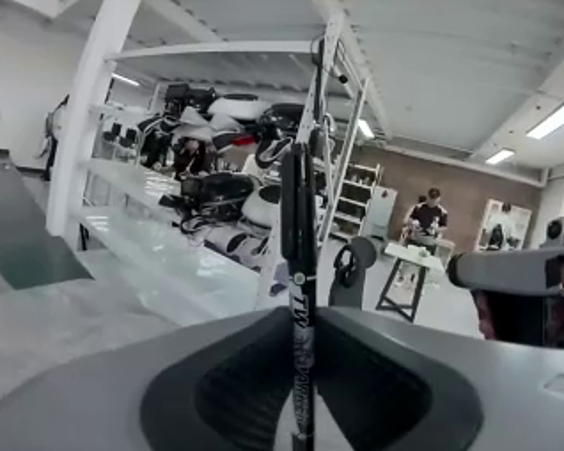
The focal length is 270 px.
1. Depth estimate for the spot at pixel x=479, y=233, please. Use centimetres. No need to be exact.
418
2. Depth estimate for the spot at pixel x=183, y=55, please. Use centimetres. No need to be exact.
135
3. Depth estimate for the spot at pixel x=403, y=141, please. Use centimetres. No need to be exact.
444
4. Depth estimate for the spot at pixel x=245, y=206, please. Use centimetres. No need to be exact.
120
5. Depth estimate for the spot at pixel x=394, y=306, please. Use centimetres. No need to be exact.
333
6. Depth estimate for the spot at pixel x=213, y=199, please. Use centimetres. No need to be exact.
132
